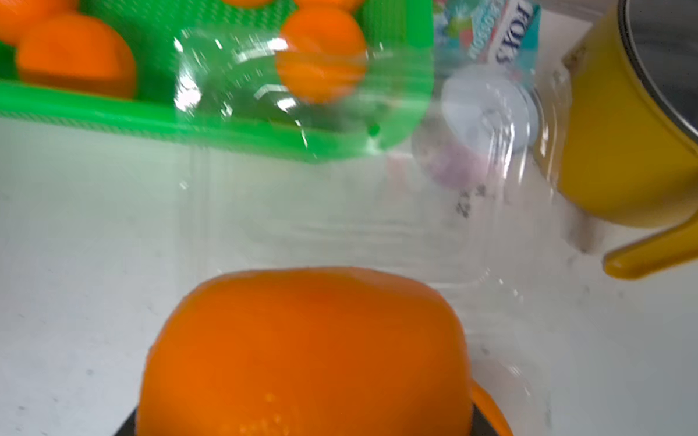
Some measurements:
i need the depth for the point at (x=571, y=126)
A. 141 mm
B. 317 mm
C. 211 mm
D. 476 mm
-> B
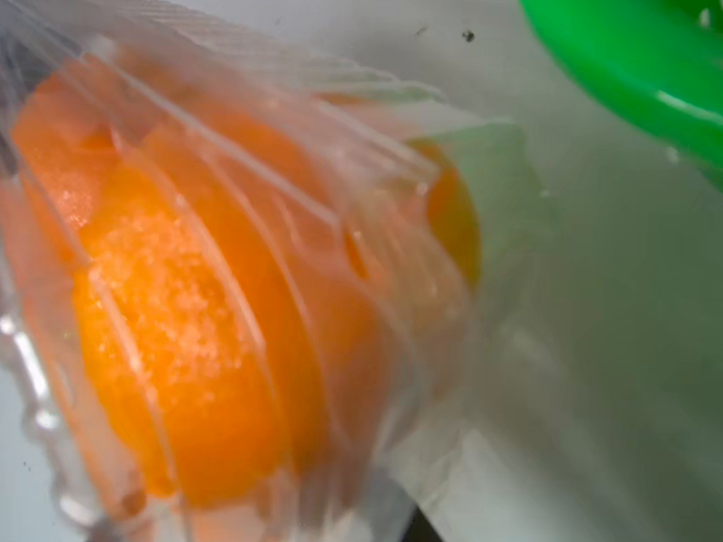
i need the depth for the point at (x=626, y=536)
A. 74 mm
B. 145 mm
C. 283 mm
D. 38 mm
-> B
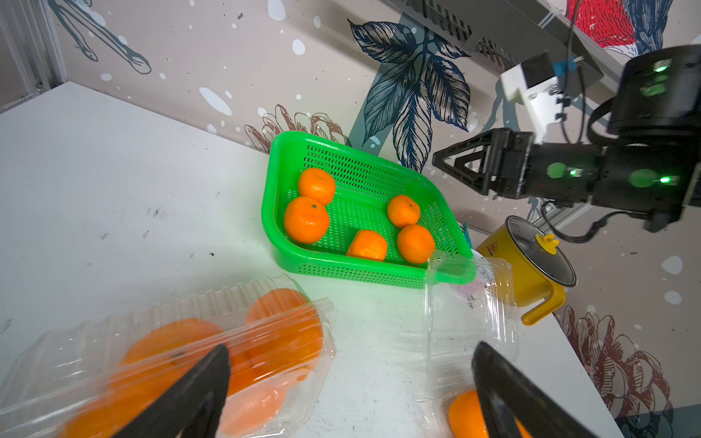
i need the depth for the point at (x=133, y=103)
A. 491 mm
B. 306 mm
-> A
